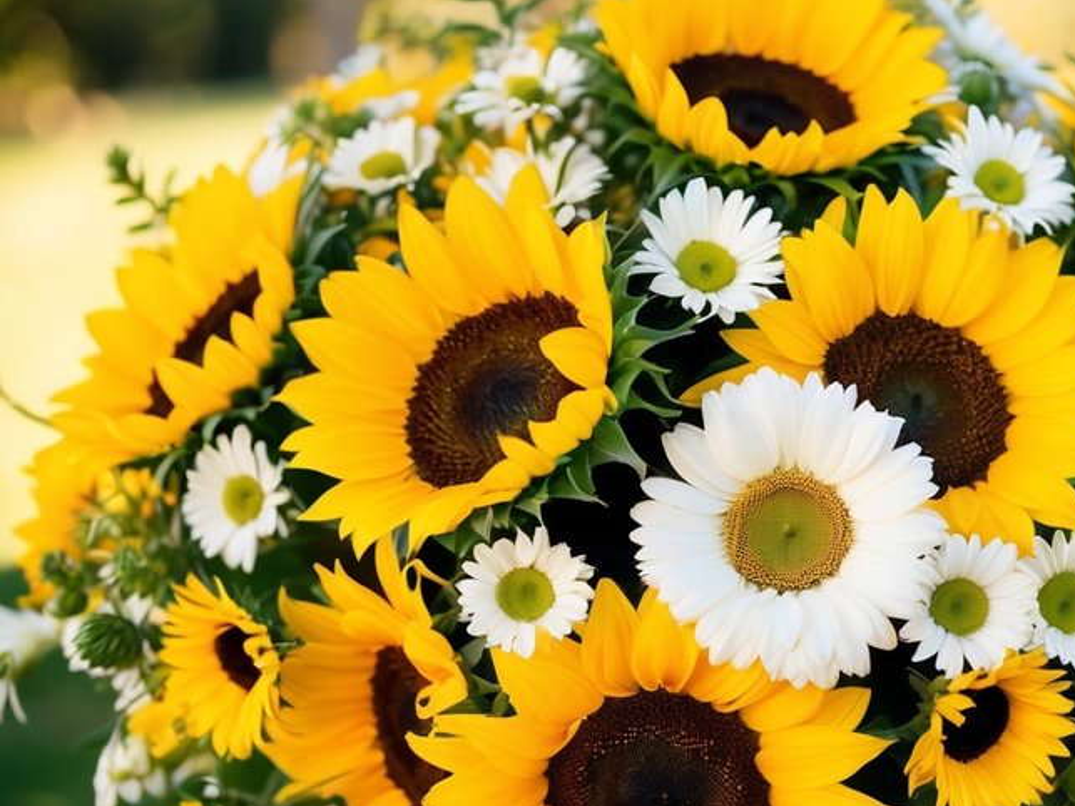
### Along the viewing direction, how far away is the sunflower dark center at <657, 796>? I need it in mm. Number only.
729

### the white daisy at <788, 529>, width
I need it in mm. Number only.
77

